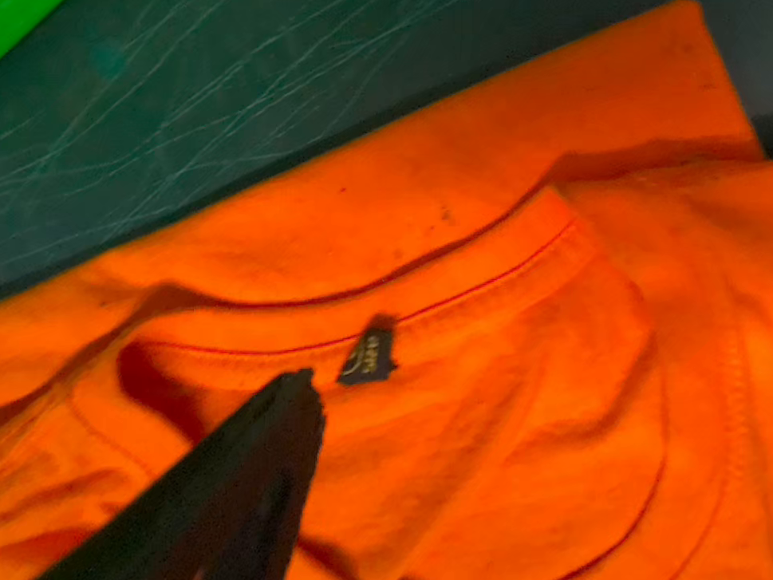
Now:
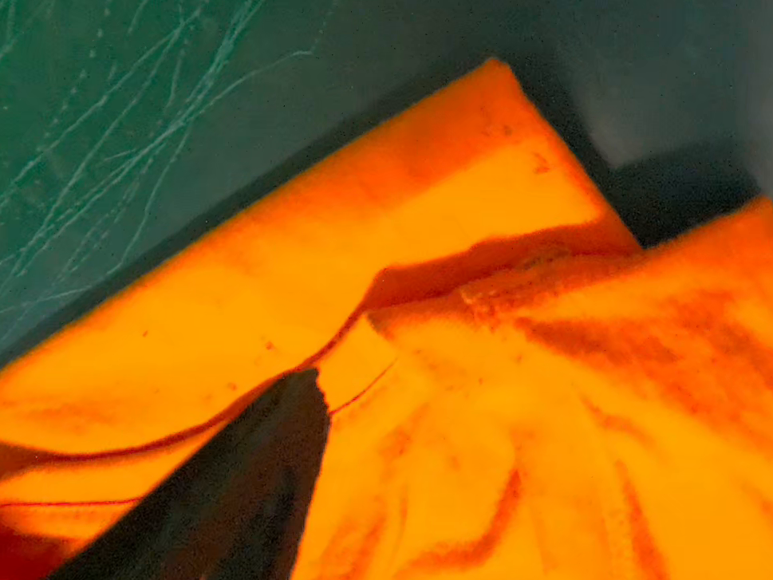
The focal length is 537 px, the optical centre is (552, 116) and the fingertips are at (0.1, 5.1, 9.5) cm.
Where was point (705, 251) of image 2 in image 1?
out of view
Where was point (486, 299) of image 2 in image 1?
[655, 179]
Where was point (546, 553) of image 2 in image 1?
[668, 420]
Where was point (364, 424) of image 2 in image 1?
[517, 292]
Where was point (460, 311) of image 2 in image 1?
[633, 186]
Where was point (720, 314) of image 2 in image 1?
out of view
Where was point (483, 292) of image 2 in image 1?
[652, 174]
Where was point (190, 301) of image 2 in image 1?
[392, 164]
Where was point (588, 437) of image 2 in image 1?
[721, 312]
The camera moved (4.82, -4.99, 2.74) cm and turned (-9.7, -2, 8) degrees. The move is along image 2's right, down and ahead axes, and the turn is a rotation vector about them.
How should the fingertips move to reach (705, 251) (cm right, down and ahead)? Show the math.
Same point in image 1: out of view, so can't triangulate
Depth ≈ 11.6 cm
Right of the camera ≈ 3.3 cm
Down from the camera ≈ 2.7 cm
From the fingertips = (right, down, depth) − fingertips = (3.3, 2.7, 11.6) − (0.1, 5.1, 9.5) = (3.2, -2.4, 2.1) cm
Would closing now pinch that exact spot? no
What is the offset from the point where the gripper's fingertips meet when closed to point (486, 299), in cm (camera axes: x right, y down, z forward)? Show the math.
Same point in image 1: (655, 179)
Lens distortion: small
With the camera's turn undone = (655, 179) rotated by (9.7, 2, -8) degrees = (676, 72)
Disparity in y = 72 − 299 = -227 px
Pixels from centre = 72 − 116 = -44 px
Depth = (focal length × move down − pixels from centre × move ahead) / disparity = (537 × (-4.99) − (-44) × 2.74) / (-227) = (-2679.63 − (-120.56)) / (-227) = -2559.07 / (-227) = 11.3 cm
Right of the camera ≈ -1.4 cm
Down from the camera ≈ 3.6 cm
From the fingertips = (right, down, depth) − fingertips = (-1.4, 3.6, 11.3) − (0.1, 5.1, 9.5) = (-1.5, -1.5, 1.8) cm
Would closing now pinch that exact spot? no
